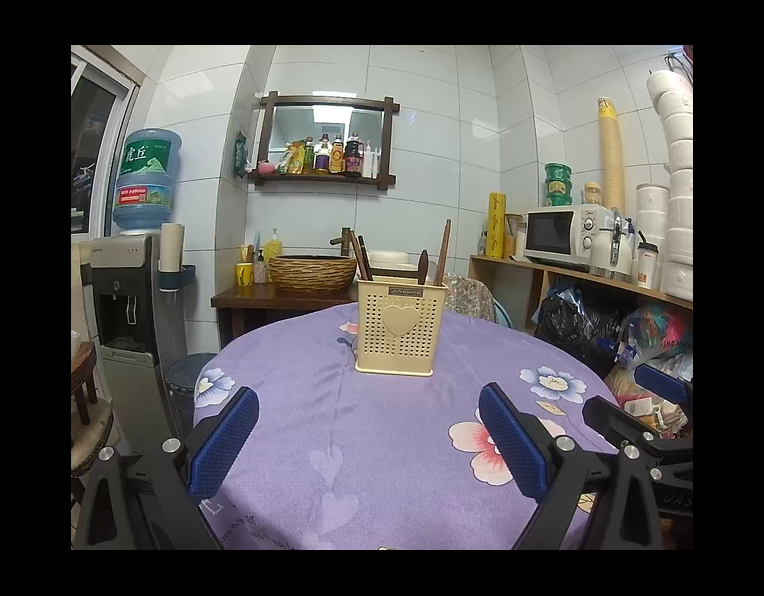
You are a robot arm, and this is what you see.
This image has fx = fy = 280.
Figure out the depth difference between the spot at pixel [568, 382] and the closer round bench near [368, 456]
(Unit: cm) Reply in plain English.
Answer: The spot at pixel [568, 382] sits deeper in the scene than the round bench near [368, 456], by 16.7cm.
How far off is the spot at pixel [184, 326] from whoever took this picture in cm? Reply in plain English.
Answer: The camera is separated from the spot at pixel [184, 326] by 94.5cm.
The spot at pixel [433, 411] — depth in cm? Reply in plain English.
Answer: The estimated depth of the spot at pixel [433, 411] from the camera is 34.7cm.
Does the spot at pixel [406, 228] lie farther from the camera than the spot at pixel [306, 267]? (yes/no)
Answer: yes
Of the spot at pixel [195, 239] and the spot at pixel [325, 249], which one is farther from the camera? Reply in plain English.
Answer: Ranking the spot at pixel [325, 249] and the spot at pixel [195, 239] by depth, the farther comes out as the spot at pixel [325, 249].
